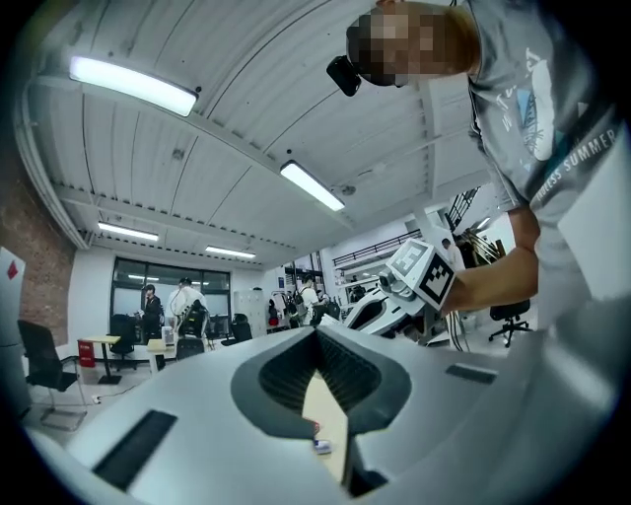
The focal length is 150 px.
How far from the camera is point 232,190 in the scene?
190.4 cm

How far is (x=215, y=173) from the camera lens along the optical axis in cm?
155.0

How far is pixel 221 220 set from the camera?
98.10 inches
